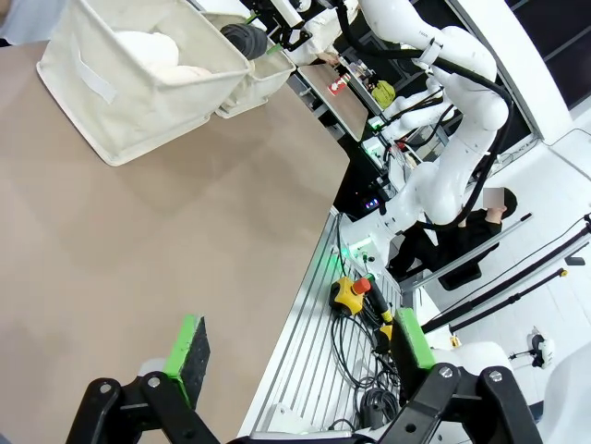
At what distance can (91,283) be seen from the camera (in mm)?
286

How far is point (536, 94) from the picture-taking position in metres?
3.150

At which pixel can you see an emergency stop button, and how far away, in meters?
(351, 296), 0.839 meters

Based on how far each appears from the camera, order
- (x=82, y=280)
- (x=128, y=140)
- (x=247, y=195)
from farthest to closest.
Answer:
1. (x=247, y=195)
2. (x=128, y=140)
3. (x=82, y=280)

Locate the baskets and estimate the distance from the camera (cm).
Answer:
(121, 92), 32.4 cm

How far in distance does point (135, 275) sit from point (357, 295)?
0.627 metres

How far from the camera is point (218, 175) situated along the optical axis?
0.539 metres

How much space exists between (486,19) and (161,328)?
4279mm

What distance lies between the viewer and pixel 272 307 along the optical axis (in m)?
0.472

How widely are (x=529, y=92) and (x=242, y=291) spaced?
4379 mm

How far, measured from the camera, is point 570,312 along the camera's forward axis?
1727 mm

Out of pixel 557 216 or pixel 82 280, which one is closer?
pixel 82 280

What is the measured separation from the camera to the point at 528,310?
80.33 inches

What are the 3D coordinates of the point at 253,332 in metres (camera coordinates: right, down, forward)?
(-0.055, 0.135, 0.418)

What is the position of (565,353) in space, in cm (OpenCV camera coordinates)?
(174.6, 81.4, 154.4)

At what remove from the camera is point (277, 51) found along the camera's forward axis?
80.1 centimetres

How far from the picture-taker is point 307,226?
677mm

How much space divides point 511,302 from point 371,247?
796 millimetres

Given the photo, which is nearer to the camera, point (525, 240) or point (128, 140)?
point (128, 140)
